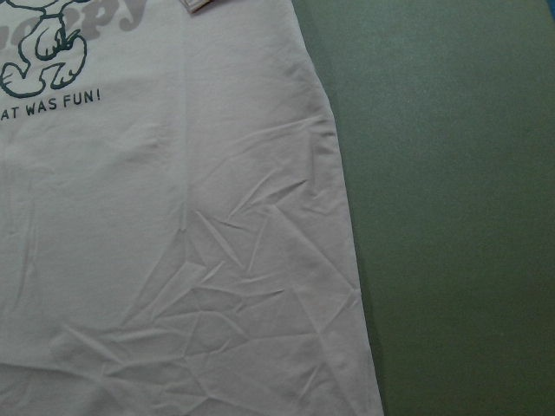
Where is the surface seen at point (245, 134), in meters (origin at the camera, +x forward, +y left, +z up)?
(0.293, 0.024, 0.053)

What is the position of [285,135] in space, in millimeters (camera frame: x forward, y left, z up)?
(286, -5, 51)

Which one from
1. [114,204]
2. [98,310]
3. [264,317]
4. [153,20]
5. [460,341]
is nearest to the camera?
[460,341]

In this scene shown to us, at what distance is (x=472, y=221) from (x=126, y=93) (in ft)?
0.900

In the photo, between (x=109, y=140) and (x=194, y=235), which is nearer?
(x=194, y=235)

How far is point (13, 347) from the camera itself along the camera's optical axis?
278 millimetres

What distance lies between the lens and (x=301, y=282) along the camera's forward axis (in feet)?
0.831

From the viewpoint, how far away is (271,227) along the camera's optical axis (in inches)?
10.56

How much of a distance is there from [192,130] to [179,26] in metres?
0.100

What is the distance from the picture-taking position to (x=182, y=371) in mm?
252

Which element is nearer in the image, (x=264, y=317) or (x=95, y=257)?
(x=264, y=317)

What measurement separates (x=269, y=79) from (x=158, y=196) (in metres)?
0.120

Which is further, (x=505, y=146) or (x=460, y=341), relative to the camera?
(x=505, y=146)

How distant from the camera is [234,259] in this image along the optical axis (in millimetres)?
267

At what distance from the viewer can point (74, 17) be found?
1.190 ft

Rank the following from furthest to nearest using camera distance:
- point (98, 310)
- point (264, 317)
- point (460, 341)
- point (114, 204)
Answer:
point (114, 204), point (98, 310), point (264, 317), point (460, 341)

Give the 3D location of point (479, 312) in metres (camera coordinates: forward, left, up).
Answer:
(0.229, -0.115, -0.061)

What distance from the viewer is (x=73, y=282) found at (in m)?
0.285

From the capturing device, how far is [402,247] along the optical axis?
0.248 metres

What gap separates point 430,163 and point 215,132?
0.153 metres

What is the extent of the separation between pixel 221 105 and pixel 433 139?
0.154 meters

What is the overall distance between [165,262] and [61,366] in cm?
9.7

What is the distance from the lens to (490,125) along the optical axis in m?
0.260
